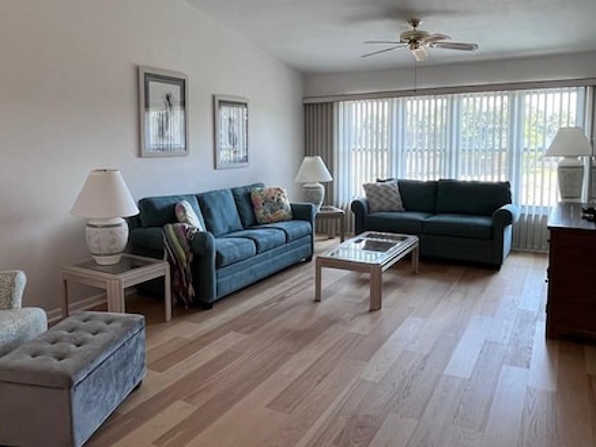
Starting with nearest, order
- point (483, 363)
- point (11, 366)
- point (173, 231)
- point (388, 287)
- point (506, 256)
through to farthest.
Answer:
point (11, 366), point (483, 363), point (173, 231), point (388, 287), point (506, 256)

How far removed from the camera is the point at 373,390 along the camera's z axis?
2707mm

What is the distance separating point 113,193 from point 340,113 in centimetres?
451

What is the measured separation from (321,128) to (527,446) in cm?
561

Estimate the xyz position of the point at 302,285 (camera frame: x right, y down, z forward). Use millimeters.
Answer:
(39, 592, 4614)

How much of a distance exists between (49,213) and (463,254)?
410 centimetres

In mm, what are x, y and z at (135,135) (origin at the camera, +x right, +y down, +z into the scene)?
(-1517, -827, 4267)

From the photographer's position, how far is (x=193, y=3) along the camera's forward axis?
15.2 feet

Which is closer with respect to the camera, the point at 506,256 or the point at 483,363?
the point at 483,363

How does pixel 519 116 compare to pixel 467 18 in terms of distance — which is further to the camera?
pixel 519 116

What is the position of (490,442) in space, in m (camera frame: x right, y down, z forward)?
(0.87, 0.99, 2.27)

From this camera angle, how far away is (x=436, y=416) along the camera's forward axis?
8.09 ft

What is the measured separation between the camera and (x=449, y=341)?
3.35 metres

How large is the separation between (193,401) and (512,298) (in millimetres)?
2968

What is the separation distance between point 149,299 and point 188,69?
93.3 inches

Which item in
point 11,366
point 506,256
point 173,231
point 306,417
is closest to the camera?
point 11,366

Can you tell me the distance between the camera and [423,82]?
641 centimetres

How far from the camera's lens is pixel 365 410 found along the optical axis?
251 cm

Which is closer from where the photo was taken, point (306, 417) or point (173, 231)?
point (306, 417)

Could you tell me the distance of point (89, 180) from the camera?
10.9 ft

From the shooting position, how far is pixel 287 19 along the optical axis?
4.96 m

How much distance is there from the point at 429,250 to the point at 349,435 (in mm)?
3452

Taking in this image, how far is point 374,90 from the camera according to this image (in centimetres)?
672
